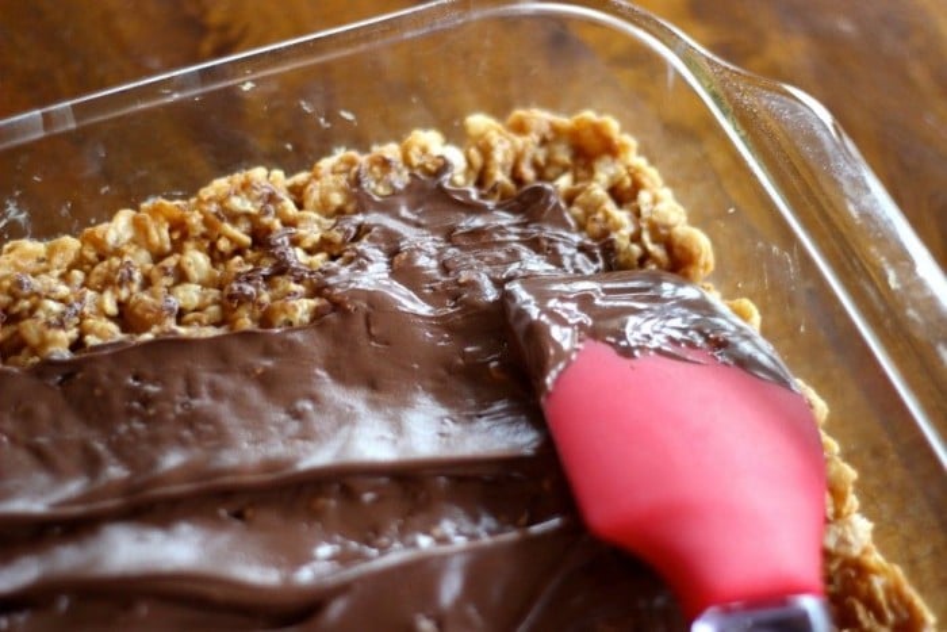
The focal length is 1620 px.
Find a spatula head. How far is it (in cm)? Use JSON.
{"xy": [678, 432], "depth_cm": 30.2}
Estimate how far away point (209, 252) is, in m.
0.337
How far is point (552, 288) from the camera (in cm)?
32.0
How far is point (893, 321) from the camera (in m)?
0.331
